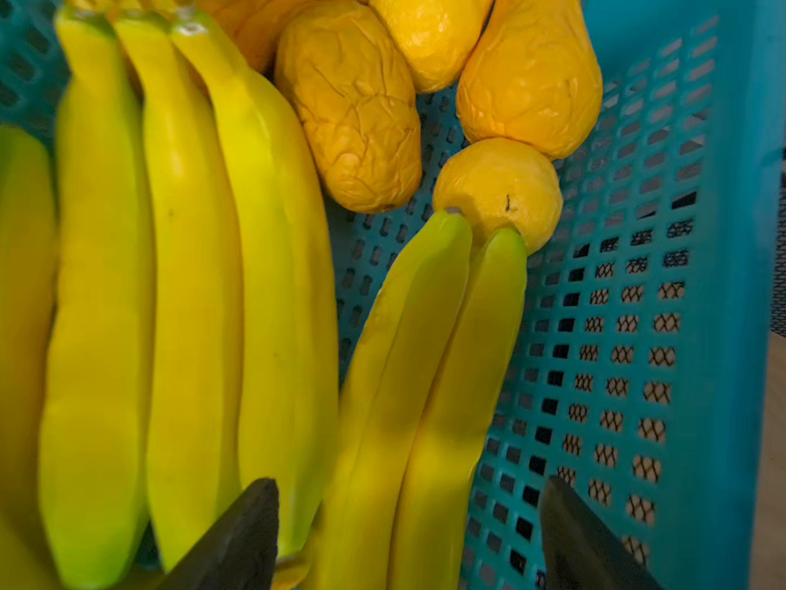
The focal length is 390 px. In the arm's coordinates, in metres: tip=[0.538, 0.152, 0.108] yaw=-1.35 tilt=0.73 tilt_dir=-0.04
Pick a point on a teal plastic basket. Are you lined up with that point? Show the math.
Teal plastic basket: pixel (628, 411)
Where the gripper would land if lowered straight down: (374, 466)
Gap right in the picture: about 0.075 m
Gap up in the picture: about 0.018 m
Picture right, in the arm's axes = (cos(yaw), sin(yaw)) = (cos(-1.35), sin(-1.35)) = (0.219, -0.976)
Picture up, in the arm's axes = (-sin(yaw), cos(yaw)) = (0.976, 0.219)
Move = gap right * picture right + gap up * picture up = 0.075 * (0.219, -0.976) + 0.018 * (0.976, 0.219) = (0.034, -0.069) m
Target = tip + move = (0.538, 0.152) + (0.034, -0.069) = (0.572, 0.083) m
Length of the move = sqrt(0.034^2 + (-0.069)^2) = 0.077 m
Lined up (within 0.02 m)? 0.077 >= 0.02, so no
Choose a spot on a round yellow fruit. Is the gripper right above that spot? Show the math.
Round yellow fruit: pixel (497, 179)
Where the gripper would land if lowered straight down: (374, 466)
Gap right in the picture: about 0.045 m
Gap up in the picture: about 0.102 m
Picture right, in the arm's axes = (cos(yaw), sin(yaw)) = (cos(-1.35), sin(-1.35)) = (0.219, -0.976)
Picture up, in the arm's axes = (-sin(yaw), cos(yaw)) = (0.976, 0.219)
Move = gap right * picture right + gap up * picture up = 0.045 * (0.219, -0.976) + 0.102 * (0.976, 0.219) = (0.109, -0.022) m
Target = tip + move = (0.538, 0.152) + (0.109, -0.022) = (0.647, 0.130) m
Length of the move = sqrt(0.109^2 + (-0.022)^2) = 0.111 m
Lined up (within 0.02 m)? 0.111 >= 0.02, so no
